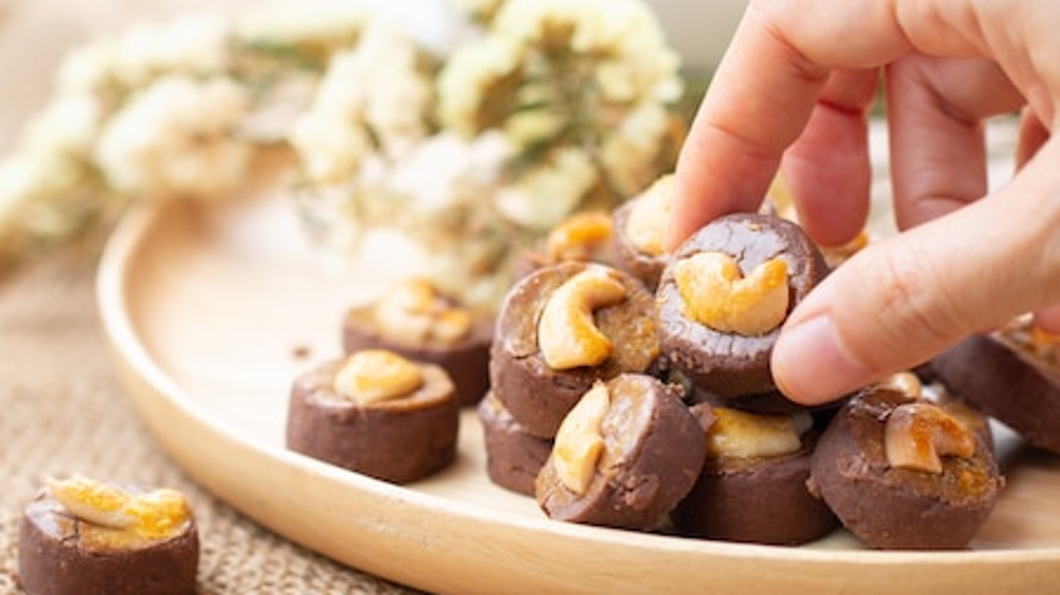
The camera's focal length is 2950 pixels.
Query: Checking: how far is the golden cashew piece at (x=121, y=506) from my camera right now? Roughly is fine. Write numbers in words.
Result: Five hundred eighteen millimetres.
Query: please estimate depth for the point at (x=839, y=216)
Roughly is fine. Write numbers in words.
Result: Five hundred forty-seven millimetres.
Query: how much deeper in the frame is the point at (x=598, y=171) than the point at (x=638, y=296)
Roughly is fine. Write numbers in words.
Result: Eighty-two millimetres.
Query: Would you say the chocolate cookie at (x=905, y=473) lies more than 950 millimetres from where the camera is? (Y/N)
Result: N.
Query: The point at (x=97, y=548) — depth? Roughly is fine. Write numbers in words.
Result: Five hundred eleven millimetres.
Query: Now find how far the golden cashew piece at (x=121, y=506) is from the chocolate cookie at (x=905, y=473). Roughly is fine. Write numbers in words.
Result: One hundred thirty-seven millimetres.
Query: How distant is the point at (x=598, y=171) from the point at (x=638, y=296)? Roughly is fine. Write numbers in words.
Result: Eighty-six millimetres.
